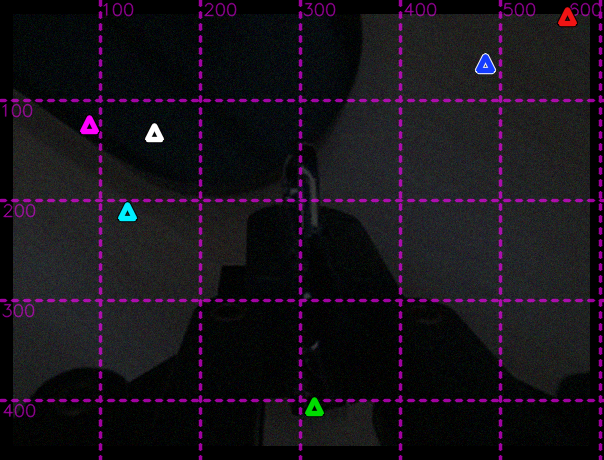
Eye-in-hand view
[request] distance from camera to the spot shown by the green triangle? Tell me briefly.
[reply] Somewhere near 0.095 m.
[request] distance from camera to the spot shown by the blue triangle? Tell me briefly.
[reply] 0.258 m or so.
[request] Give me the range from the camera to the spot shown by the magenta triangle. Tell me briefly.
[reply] Roughly 0.231 m.
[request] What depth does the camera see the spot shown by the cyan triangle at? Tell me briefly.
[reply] Maybe 0.228 m.
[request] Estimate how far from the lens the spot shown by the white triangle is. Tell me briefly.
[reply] Roughly 0.233 m from the viewpoint.
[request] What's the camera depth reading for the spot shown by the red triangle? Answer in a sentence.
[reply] It's roughly 0.266 m from the lens.
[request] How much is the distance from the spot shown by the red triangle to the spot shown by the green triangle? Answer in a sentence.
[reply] The distance is about 0.278 m.
